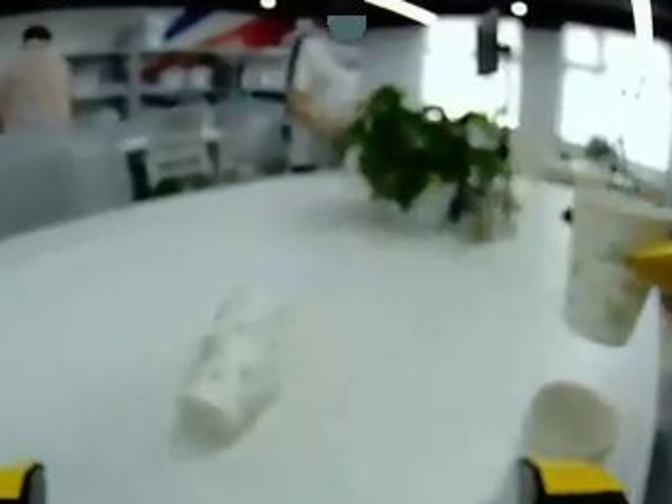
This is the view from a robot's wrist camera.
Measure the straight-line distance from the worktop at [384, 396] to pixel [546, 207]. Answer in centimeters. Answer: 120.0cm.
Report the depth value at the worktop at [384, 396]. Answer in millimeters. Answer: 399mm.
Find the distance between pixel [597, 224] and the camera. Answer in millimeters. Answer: 200mm.
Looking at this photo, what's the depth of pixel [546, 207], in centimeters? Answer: 132.8cm.
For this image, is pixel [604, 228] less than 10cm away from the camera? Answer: No.
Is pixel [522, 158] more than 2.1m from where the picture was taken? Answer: Yes.
